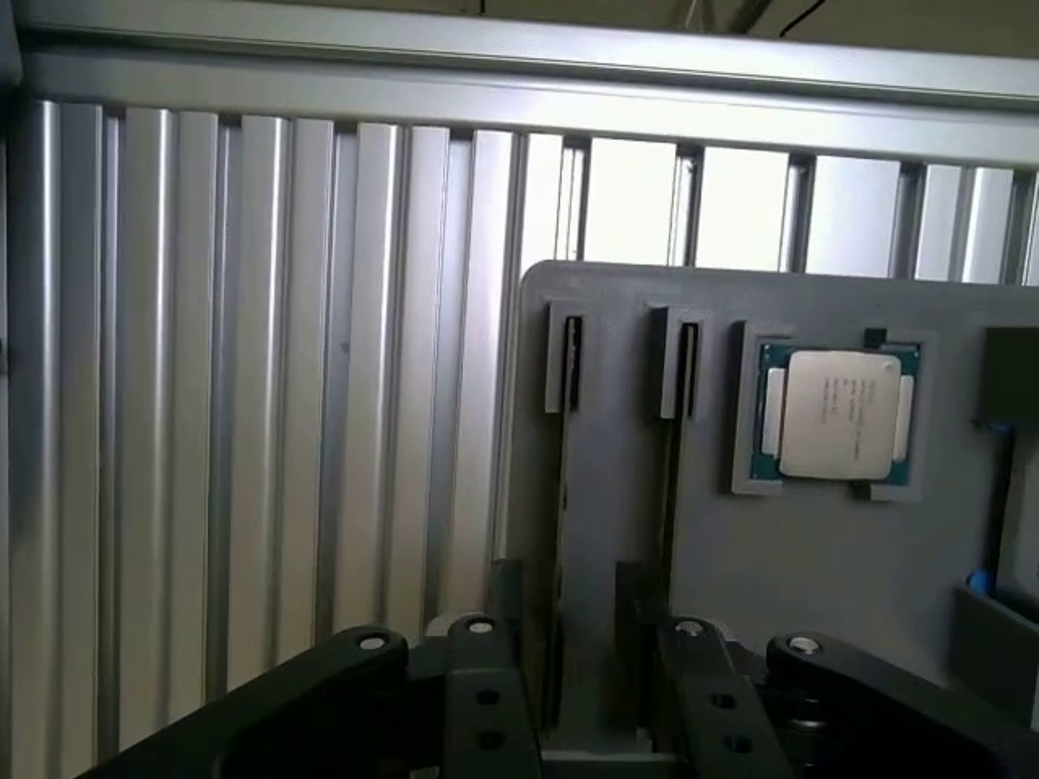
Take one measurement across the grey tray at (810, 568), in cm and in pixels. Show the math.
Real size ≈ 17.0 cm
Edges: (510, 493), (987, 520)
Apparent size = √((987 - 510)² + (520 - 493)²) = 478 px
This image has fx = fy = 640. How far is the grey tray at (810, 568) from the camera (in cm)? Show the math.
Distance from the camera = focal length × real size / apparent size = 640 × 17.0 / 478 = 22.8 cm
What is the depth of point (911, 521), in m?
0.224
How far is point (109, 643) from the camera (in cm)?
23.5
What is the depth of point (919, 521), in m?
0.225
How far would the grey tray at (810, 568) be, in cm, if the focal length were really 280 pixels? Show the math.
Distance from the camera = focal length × real size / apparent size = 280 × 17.0 / 478 = 10.0 cm
